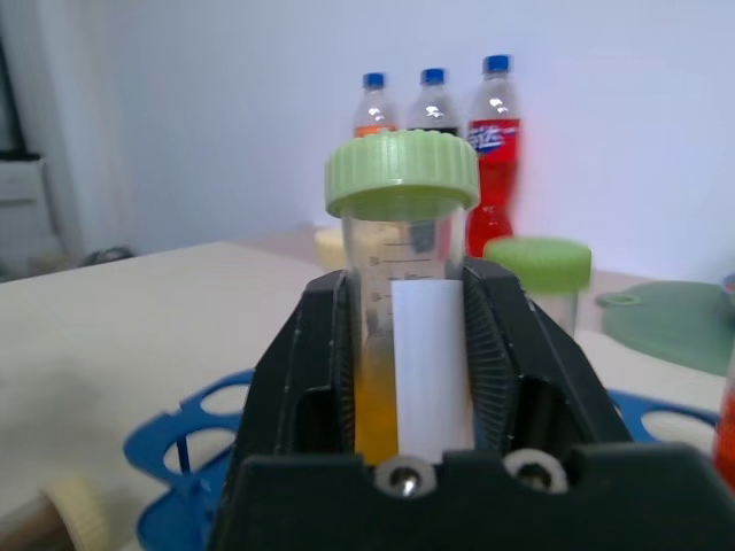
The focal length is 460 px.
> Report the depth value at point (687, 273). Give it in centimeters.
49.6 centimeters
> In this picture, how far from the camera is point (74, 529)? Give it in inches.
6.4 inches
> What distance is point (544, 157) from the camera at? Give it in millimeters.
565 millimeters
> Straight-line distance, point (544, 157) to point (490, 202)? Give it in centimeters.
8.5 centimeters
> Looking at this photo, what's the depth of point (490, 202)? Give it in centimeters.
58.2 centimeters
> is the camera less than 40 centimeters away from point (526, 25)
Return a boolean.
false
